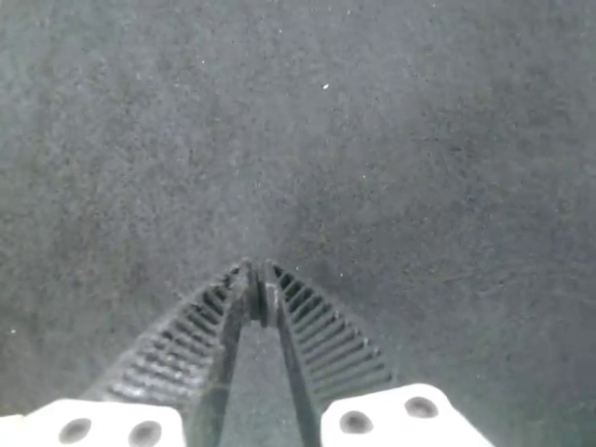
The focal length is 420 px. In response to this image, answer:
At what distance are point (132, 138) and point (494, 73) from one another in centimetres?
11.6

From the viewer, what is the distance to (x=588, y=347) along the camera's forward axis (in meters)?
0.13

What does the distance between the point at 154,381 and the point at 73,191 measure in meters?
0.09

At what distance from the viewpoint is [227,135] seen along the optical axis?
5.40 inches

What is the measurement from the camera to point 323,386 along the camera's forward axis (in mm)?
84

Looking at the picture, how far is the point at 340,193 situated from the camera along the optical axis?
0.442 ft

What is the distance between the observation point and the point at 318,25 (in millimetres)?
134

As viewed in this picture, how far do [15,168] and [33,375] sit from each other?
0.233ft

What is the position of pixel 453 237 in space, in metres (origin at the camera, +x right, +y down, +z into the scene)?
(0.050, 0.007, 0.133)

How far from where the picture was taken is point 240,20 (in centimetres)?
13.6

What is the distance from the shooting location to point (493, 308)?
13.3cm

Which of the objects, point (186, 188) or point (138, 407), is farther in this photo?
point (186, 188)

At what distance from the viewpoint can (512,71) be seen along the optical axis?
129 mm

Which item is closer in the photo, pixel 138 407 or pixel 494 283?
pixel 138 407

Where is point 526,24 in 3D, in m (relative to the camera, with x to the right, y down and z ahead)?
(0.071, -0.058, 0.128)

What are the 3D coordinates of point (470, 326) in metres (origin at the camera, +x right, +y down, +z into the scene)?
(0.056, 0.035, 0.134)

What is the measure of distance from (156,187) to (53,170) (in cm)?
3.6

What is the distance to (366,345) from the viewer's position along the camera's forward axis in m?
0.09

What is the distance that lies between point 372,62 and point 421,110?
0.070ft

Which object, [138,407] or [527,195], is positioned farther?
[527,195]

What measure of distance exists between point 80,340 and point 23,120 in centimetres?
7.6
